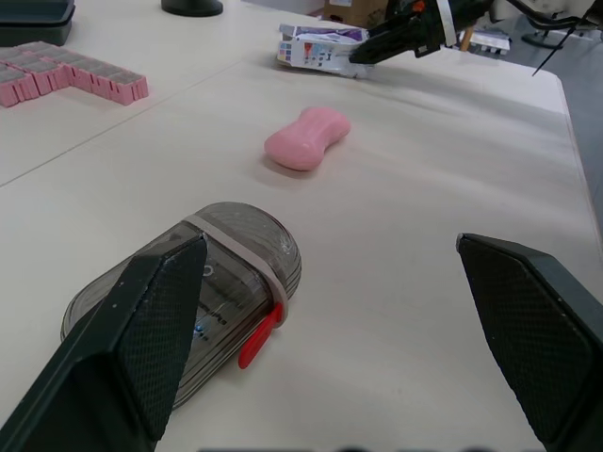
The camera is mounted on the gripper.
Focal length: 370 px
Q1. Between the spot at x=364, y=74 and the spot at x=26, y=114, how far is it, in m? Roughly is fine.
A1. 0.38 metres

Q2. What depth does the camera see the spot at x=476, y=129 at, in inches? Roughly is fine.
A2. 16 inches

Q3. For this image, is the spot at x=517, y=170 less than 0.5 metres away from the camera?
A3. yes

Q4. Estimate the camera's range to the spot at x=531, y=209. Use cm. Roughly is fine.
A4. 31 centimetres

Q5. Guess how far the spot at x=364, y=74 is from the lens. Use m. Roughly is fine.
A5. 0.48 metres

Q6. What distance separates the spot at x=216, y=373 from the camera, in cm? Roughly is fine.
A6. 18 centimetres

